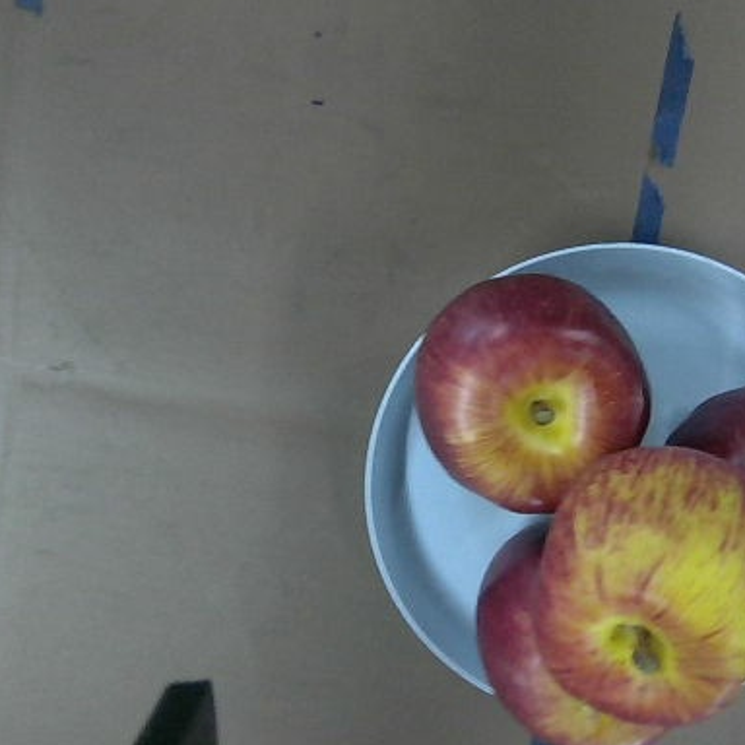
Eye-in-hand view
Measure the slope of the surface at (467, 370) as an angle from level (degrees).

23

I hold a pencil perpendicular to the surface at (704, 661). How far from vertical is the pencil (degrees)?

14

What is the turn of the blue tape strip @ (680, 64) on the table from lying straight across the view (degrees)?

82

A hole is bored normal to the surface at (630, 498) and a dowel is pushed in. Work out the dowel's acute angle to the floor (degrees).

37

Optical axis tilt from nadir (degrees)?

11

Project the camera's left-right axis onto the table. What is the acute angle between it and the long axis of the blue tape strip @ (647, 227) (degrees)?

84

